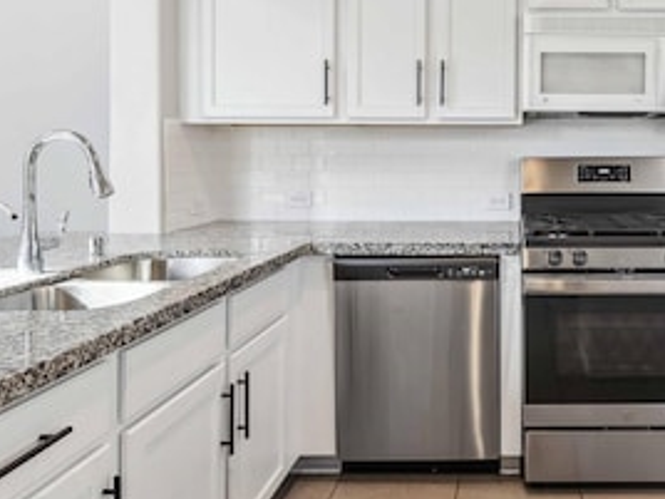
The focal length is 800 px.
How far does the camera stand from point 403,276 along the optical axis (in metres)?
3.04

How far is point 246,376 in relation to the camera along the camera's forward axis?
2598 millimetres

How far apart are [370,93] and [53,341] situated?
1990mm

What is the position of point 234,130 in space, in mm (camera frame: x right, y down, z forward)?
(-431, -560, 3824)

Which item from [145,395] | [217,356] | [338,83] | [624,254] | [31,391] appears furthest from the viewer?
[338,83]

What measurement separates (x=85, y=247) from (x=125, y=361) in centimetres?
135

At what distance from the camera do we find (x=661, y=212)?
335 cm

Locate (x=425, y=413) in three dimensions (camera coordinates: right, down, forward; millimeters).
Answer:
(365, 614, 3087)

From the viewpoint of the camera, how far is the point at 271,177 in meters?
3.81

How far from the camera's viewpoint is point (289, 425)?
3.07m

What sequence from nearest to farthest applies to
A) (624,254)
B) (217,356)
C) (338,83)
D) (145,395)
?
(145,395), (217,356), (624,254), (338,83)

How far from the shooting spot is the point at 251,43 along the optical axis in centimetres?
336

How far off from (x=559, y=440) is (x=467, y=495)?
0.39 meters

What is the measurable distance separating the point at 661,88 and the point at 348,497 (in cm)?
197

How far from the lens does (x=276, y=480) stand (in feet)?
9.55

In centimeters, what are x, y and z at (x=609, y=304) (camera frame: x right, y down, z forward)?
(102, 21, 283)

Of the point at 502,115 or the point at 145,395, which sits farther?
the point at 502,115

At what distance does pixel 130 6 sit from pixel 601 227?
2047mm

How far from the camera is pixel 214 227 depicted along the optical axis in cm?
366

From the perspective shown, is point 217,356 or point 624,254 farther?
point 624,254

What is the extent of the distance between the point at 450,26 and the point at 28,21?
221 cm

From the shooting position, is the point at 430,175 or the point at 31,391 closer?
the point at 31,391

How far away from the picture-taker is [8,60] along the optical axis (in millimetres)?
4291
